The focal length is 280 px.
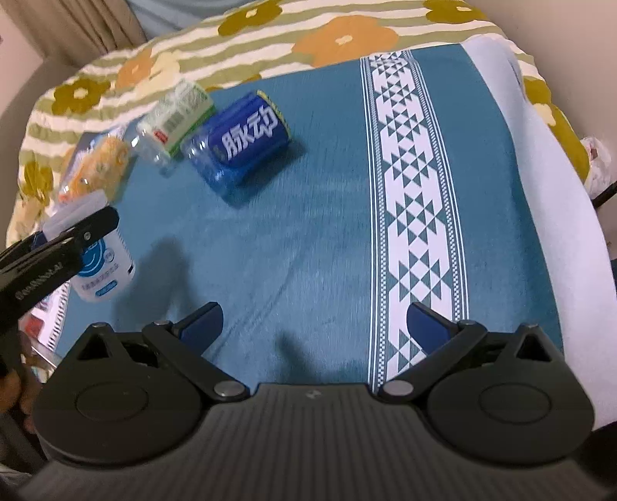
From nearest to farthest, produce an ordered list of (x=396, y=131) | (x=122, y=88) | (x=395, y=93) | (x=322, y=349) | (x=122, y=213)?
(x=322, y=349)
(x=396, y=131)
(x=395, y=93)
(x=122, y=213)
(x=122, y=88)

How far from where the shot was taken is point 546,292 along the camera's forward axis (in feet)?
0.51

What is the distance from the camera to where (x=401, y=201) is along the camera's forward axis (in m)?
0.22

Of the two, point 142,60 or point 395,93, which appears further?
point 142,60

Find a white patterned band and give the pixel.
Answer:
(413, 216)

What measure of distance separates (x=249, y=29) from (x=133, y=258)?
0.88 meters

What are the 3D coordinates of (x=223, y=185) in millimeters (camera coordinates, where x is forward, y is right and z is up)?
(235, -75, 44)

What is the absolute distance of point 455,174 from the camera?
216 millimetres

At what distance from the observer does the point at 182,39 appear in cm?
87.2

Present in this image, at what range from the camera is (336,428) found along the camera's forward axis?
0.04m

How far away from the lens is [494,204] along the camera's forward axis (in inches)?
7.74

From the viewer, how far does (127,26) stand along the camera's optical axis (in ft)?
3.36

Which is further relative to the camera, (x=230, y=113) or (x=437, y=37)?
(x=437, y=37)

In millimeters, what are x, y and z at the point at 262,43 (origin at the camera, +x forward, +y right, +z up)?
(719, -151, 584)

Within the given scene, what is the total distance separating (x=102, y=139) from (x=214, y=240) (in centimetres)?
24.5

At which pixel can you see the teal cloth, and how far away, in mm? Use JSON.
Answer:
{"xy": [309, 231], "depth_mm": 231}

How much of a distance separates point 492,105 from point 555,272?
0.635 feet

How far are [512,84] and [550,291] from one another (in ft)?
0.60

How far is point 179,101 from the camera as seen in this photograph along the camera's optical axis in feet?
0.90
